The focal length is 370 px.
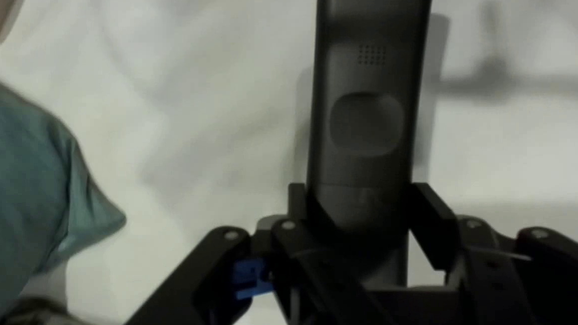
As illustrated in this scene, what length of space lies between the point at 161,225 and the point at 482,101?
8.88 inches

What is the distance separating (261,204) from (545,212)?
0.178 meters

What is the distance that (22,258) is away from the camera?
0.757 feet

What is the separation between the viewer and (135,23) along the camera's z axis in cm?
25.5

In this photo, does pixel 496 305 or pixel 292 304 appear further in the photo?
pixel 292 304

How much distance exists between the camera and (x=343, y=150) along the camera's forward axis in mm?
162

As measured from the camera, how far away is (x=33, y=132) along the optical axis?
0.235m

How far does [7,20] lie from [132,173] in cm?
14.5

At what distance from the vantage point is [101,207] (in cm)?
25.9

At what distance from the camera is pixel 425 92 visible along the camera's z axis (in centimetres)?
23.2

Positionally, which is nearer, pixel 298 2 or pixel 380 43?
pixel 380 43

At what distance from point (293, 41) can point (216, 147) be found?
0.087m

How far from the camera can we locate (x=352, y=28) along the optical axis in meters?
0.154

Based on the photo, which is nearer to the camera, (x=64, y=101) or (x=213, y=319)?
(x=213, y=319)

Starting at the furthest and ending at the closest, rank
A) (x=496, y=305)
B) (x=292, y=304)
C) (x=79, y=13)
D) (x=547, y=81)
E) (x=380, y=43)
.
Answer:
1. (x=79, y=13)
2. (x=547, y=81)
3. (x=380, y=43)
4. (x=292, y=304)
5. (x=496, y=305)

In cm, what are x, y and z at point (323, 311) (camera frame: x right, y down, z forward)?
(0.8, 3.3, 8.1)

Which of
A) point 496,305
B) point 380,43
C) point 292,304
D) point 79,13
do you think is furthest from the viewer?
point 79,13

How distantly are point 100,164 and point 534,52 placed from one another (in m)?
0.293

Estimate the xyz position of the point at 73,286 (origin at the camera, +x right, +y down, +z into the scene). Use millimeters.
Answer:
(-156, 90, 265)

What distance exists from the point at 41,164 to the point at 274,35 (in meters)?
0.171

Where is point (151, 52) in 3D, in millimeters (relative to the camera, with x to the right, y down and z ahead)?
(-95, -75, 254)

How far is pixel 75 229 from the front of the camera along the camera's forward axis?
0.258 m

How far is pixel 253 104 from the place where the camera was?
245mm
